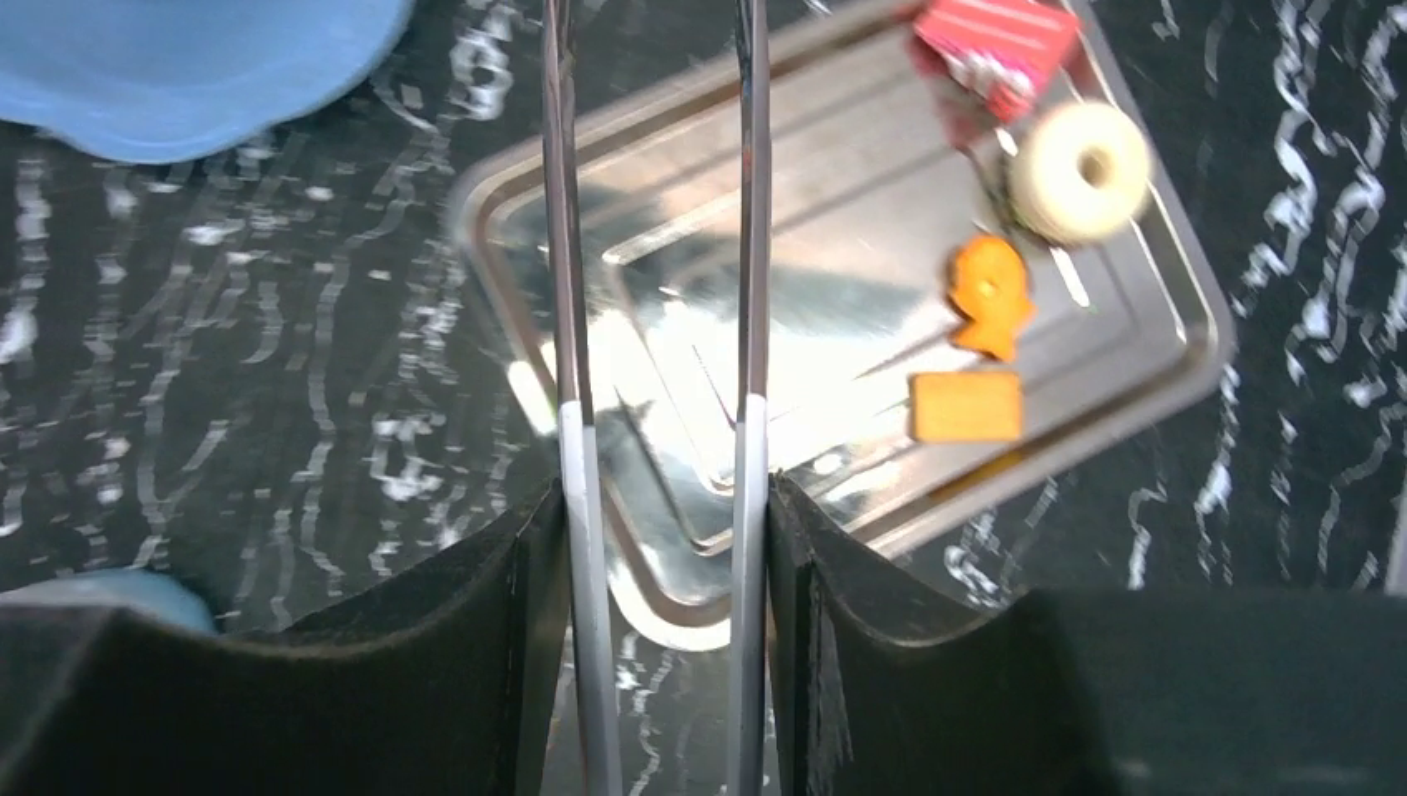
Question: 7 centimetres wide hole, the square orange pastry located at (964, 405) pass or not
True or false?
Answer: True.

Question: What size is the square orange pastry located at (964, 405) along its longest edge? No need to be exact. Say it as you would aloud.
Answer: Six centimetres.

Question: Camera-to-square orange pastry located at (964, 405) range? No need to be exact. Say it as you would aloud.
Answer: Thirty-six centimetres.

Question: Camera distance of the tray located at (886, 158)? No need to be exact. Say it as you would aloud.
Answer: Thirty-seven centimetres.

